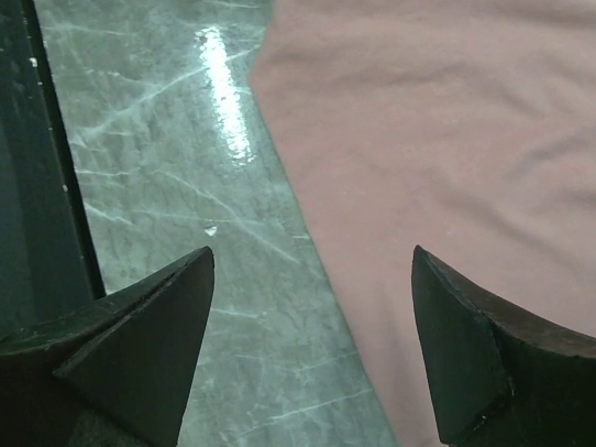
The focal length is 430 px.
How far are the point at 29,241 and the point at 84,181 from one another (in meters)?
0.050

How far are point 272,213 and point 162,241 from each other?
0.224ft

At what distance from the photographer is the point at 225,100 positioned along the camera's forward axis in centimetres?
25.1

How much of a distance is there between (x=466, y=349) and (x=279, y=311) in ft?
0.567

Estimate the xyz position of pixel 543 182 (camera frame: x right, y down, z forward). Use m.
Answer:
(0.134, -0.022, 0.226)

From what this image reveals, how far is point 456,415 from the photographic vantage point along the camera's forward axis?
3.76 inches

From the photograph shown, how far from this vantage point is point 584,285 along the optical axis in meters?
0.226

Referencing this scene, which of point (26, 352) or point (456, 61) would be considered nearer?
point (26, 352)

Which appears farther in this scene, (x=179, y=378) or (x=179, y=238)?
(x=179, y=238)

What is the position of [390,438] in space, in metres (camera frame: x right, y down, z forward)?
(0.053, 0.122, 0.246)

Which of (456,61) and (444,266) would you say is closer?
(444,266)

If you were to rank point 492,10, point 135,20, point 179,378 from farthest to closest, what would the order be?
point 135,20, point 492,10, point 179,378

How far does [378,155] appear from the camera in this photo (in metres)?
0.239

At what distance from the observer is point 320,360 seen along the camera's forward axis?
0.250m

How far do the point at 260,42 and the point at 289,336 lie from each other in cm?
17.0

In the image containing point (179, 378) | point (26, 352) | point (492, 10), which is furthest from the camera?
point (492, 10)

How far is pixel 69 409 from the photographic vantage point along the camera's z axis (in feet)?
0.233

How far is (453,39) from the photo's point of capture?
230mm

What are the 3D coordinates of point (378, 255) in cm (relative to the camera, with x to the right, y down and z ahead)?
(4.5, 1.8, 24.2)

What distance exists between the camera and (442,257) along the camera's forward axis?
236mm

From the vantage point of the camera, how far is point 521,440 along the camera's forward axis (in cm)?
6.7

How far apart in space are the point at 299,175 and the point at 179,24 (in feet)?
0.375

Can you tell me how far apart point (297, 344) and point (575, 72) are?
8.49 inches
